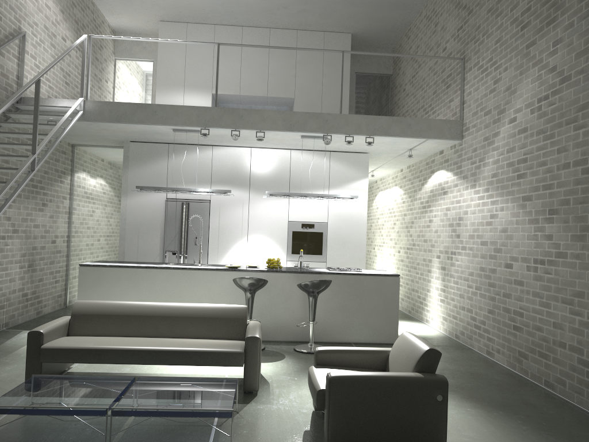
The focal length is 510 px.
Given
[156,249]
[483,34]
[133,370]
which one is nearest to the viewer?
[133,370]

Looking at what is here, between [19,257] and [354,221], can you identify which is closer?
[19,257]

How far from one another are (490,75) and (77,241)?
24.4 ft

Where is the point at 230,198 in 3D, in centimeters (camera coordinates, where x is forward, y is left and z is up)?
(892, 111, 39)

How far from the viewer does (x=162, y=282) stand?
22.8 feet

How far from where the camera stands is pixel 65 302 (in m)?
9.33

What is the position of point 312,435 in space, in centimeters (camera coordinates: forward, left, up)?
(378, -13, -159)

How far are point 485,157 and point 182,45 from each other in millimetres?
7174

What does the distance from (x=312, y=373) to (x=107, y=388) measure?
156 cm

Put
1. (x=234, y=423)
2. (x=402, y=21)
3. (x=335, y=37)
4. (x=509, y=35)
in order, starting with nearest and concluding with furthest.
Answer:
(x=234, y=423) < (x=509, y=35) < (x=402, y=21) < (x=335, y=37)

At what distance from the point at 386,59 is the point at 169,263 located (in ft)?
24.8

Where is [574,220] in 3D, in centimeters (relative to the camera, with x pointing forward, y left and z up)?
(485, -266, 1)

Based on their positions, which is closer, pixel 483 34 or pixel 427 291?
pixel 483 34

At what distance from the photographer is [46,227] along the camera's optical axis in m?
8.42

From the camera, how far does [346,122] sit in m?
7.56

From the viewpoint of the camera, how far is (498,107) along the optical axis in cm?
652

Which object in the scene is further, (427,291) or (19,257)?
(427,291)

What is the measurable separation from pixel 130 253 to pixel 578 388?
6879 millimetres

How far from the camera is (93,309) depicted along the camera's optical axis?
17.2 ft

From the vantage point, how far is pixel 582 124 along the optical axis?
4781 mm

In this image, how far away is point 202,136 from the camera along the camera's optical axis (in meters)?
7.41

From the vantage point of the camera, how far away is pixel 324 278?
7.08 metres

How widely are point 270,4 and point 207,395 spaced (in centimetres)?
838
